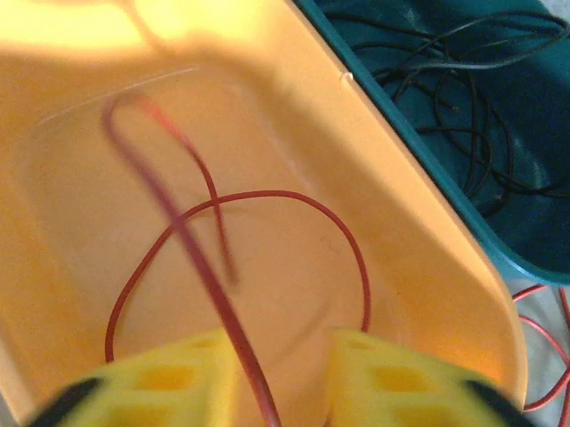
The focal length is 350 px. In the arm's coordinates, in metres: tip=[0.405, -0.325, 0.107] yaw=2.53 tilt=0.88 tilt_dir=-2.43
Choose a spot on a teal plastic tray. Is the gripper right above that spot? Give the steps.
Teal plastic tray: pixel (525, 239)
Where the gripper would land: (231, 351)
Error right in the image ≈ 0.186 m
Error up in the image ≈ 0.069 m
Image right, in the arm's axes = (cos(yaw), sin(yaw)) = (cos(2.53), sin(2.53)) = (-0.819, 0.574)
Image up, in the arm's axes = (-sin(yaw), cos(yaw)) = (-0.574, -0.819)
Move = error right × image right + error up × image up = 0.186 × (-0.819, 0.574) + 0.069 × (-0.574, -0.819) = (-0.192, 0.050) m
Goal = tip + move = (0.405, -0.325) + (-0.192, 0.050) = (0.213, -0.275) m
Length of the move = √((-0.192)² + 0.050²) = 0.198 m
Lined up (within 0.02 m)? 0.198 ≥ 0.02, so no
